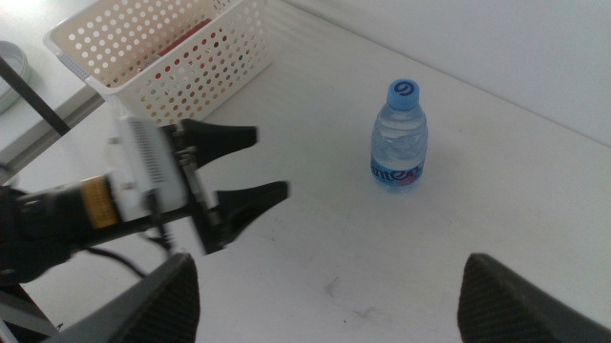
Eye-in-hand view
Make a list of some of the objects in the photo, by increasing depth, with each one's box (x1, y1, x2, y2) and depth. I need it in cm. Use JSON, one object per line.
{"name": "clear plastic water bottle", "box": [370, 79, 428, 192], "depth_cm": 46.4}
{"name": "white plastic basket", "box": [44, 0, 271, 126], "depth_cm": 53.8}

